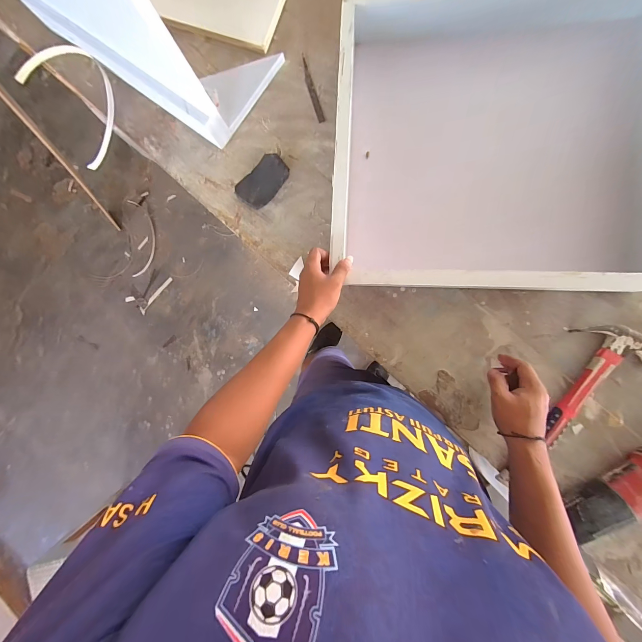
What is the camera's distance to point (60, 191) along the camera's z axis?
1703 mm

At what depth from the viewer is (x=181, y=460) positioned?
281 millimetres

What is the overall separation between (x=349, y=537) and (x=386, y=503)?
0.06 meters

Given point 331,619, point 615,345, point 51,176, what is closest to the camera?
point 331,619

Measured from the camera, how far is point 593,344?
0.48m

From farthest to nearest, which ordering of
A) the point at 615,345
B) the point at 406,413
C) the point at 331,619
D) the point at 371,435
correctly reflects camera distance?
the point at 615,345 → the point at 406,413 → the point at 371,435 → the point at 331,619

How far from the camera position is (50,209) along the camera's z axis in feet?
5.52

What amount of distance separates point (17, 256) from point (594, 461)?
249.8 cm

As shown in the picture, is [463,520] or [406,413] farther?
[406,413]

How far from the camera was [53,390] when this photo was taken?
1.52m

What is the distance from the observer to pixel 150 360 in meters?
1.46

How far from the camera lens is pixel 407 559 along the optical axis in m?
0.19

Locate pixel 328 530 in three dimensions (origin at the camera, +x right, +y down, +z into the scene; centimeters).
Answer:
(0.5, 13.6, 18.6)

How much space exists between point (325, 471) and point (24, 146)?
2.55 meters

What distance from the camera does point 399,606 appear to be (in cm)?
16.1

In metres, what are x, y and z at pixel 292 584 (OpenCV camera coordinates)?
(-0.016, 0.144, 0.158)

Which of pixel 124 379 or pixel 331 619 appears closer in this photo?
pixel 331 619

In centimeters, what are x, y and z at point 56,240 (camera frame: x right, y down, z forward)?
(-150.1, -45.6, 163.5)

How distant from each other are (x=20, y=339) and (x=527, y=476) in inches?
89.75

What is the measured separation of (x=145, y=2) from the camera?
1.127 feet

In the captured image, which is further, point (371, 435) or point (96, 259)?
point (96, 259)

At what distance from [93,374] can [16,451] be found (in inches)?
23.46
